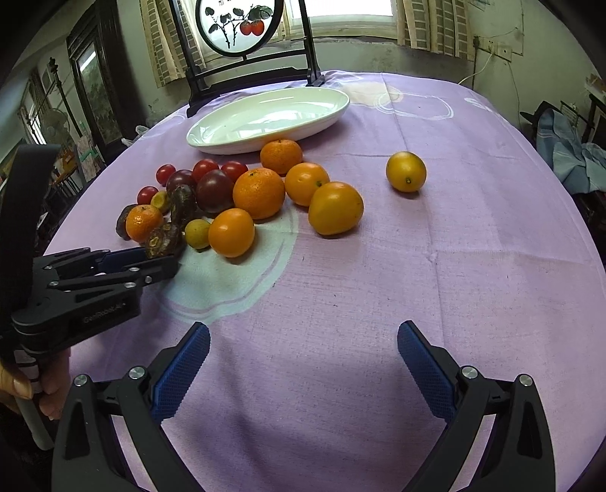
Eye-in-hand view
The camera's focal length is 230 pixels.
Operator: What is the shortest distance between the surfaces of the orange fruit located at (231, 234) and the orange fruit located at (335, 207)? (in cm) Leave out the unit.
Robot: 4.0
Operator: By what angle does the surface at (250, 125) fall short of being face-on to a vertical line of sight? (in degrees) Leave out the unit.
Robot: 1
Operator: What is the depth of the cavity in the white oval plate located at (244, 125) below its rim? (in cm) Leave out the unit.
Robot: 3.1
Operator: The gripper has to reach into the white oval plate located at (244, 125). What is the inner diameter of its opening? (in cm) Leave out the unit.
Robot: 23.0
